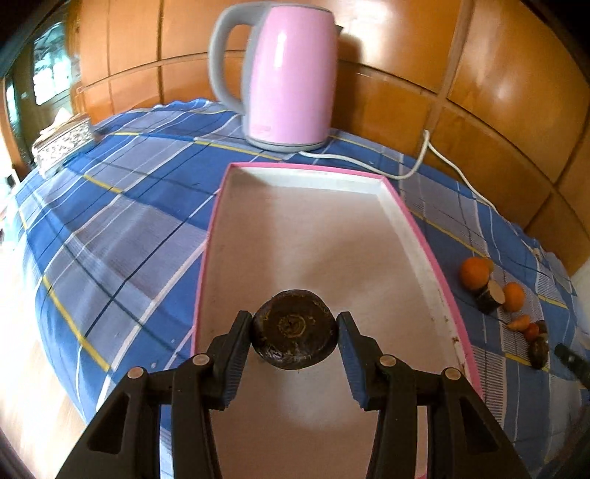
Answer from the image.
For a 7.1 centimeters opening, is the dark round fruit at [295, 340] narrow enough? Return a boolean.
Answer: true
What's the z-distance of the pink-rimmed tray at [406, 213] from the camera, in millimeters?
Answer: 216
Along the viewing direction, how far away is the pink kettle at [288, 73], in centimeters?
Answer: 22.4
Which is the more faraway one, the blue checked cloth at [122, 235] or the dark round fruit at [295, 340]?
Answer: blue checked cloth
